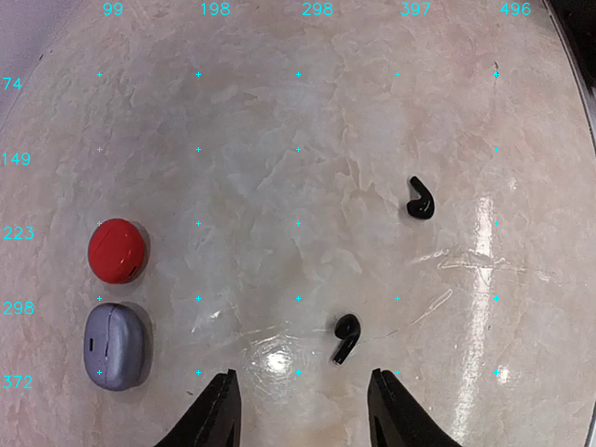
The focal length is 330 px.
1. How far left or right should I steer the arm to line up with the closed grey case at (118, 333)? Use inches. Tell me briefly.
Approximately 4.8 in left.
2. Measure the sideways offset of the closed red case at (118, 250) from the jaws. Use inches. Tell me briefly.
Roughly 5.2 in left.
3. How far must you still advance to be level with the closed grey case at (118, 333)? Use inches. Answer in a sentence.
That'd be 3.0 in.
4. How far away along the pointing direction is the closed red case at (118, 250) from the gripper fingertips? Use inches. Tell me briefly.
4.8 in in the pointing direction.
